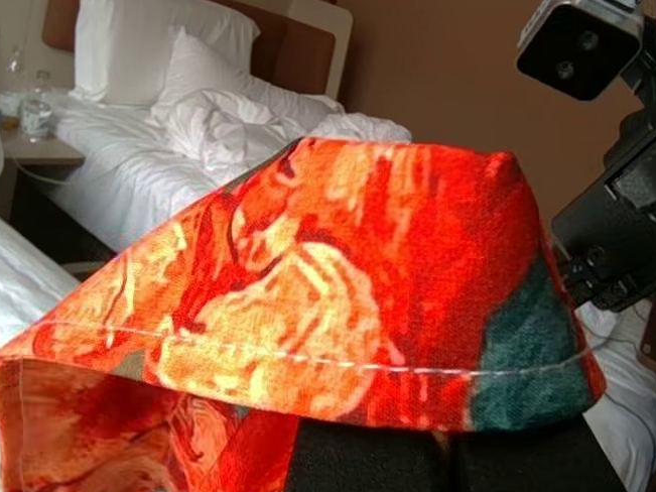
Depth of point (231, 21) minus depth of point (95, 4)? A rough figure will do.
roughly 45 cm
Depth of point (280, 77) minus depth of point (258, 111)? A rough figure will do.
roughly 95 cm
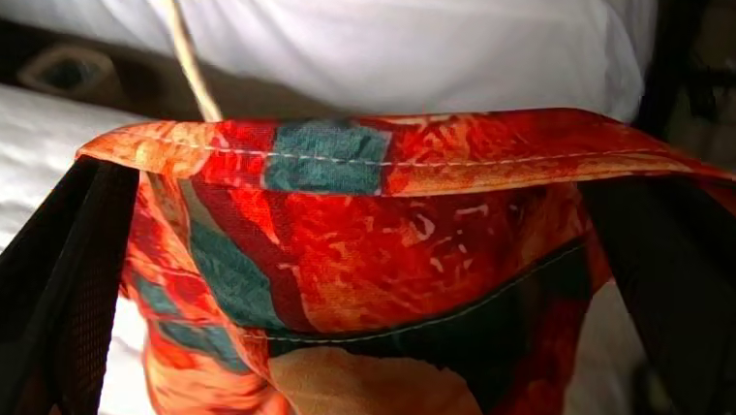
Depth of point (124, 79) minus depth of point (318, 79)? A rough figure will do.
roughly 26 cm
Depth of point (41, 80) minus depth of point (416, 55)? A rough figure will do.
roughly 25 cm
